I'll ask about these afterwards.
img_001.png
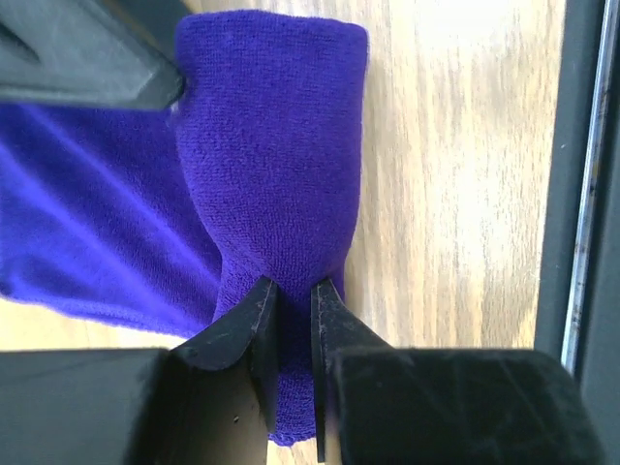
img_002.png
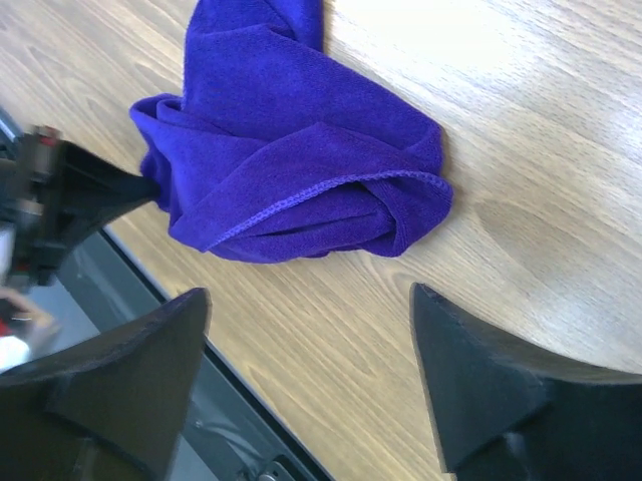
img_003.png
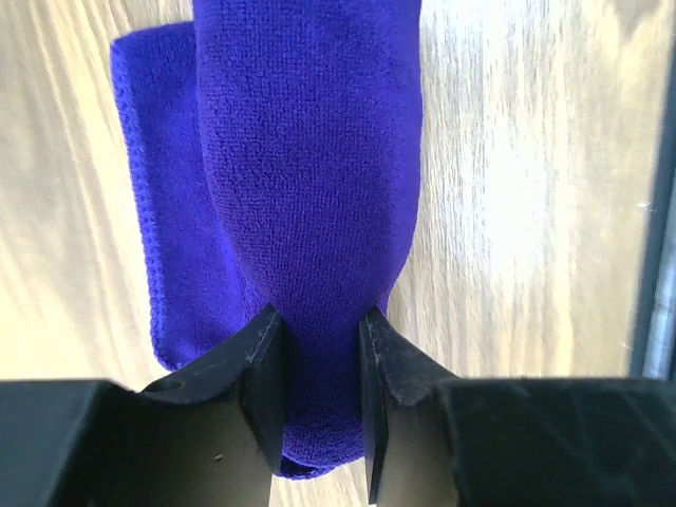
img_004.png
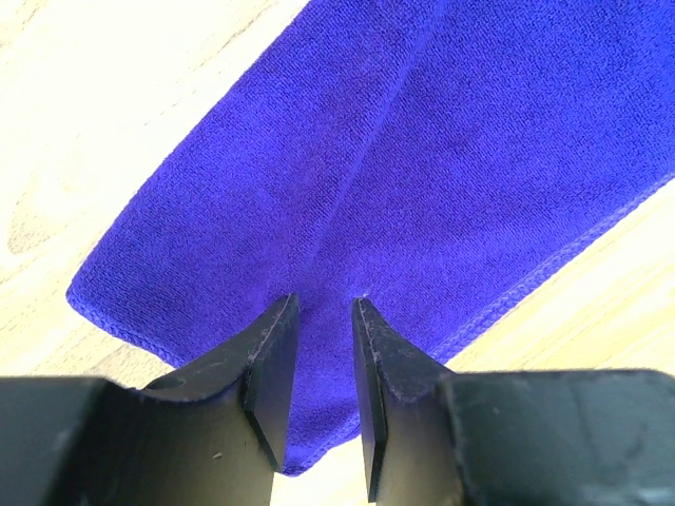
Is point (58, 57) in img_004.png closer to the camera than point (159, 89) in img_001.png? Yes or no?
no
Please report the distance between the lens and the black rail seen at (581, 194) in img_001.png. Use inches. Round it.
6 inches
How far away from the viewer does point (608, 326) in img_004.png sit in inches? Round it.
8 inches
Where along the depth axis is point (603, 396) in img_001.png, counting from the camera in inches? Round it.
7 inches
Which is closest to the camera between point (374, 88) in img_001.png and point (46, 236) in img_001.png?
point (374, 88) in img_001.png
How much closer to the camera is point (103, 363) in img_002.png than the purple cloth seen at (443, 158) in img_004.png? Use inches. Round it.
3 inches
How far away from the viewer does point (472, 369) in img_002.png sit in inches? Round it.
4 inches
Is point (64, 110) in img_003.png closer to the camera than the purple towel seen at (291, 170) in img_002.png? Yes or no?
yes
